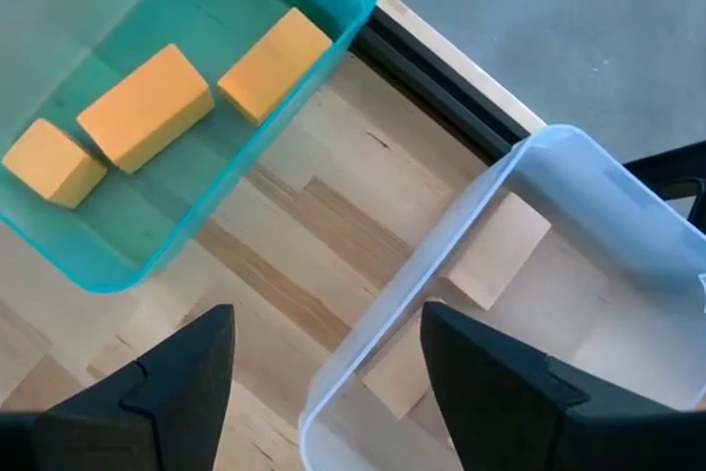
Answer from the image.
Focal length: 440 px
What's the depth of the teal tray in this frame? About 22.6 centimetres from the camera.
Give the true size of the orange block @ (x=156, y=102) along its longest axis. 6.1 centimetres.
How far off is the tan wooden block @ (x=507, y=236) from whoever took this picture? About 23.9 centimetres from the camera.
